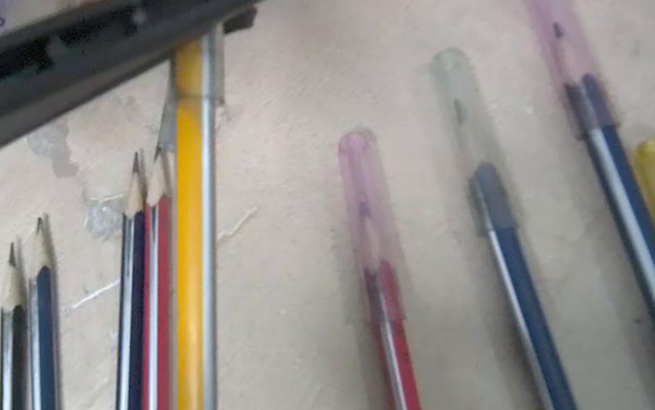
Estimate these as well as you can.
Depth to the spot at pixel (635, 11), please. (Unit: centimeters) It's 17.4 cm away.
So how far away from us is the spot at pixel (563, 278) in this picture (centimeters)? The depth is 16.0 cm.
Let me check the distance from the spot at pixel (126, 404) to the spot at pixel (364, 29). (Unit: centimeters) Just about 12.2 cm.
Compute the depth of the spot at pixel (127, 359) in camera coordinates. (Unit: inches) Roughly 6.0 in from the viewpoint.
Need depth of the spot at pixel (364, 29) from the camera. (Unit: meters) I'd estimate 0.177 m.
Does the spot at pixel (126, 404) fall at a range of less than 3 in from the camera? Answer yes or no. no
